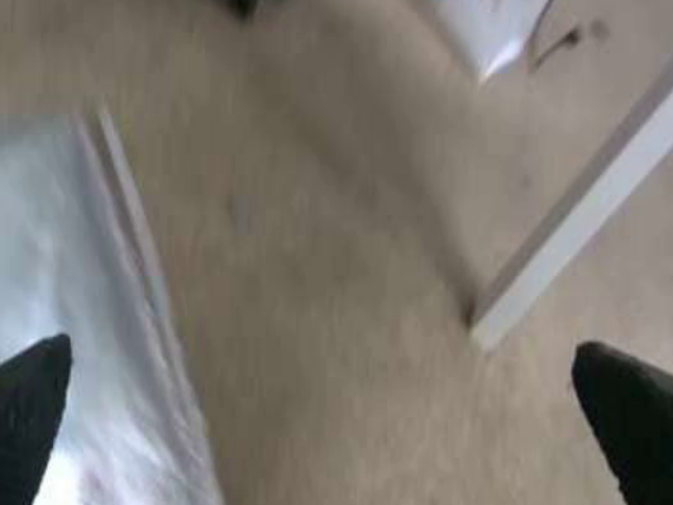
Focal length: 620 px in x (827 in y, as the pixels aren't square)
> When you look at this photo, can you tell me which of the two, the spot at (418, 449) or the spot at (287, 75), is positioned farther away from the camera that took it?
the spot at (287, 75)
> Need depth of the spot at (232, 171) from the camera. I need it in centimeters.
~66.3 cm
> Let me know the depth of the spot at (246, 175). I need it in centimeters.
~66.8 cm
